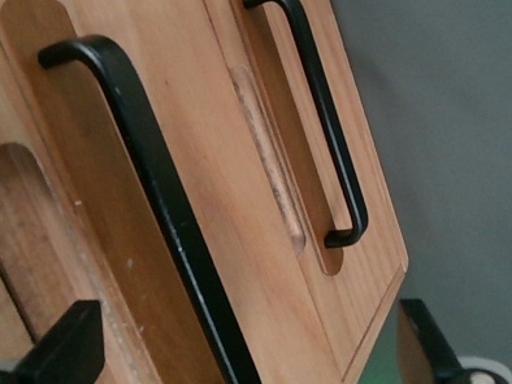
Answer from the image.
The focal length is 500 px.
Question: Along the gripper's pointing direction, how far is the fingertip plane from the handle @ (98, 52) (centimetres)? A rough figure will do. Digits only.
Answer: 2

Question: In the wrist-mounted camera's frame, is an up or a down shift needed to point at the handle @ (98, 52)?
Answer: up

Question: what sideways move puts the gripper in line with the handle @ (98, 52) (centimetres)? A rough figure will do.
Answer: left by 5

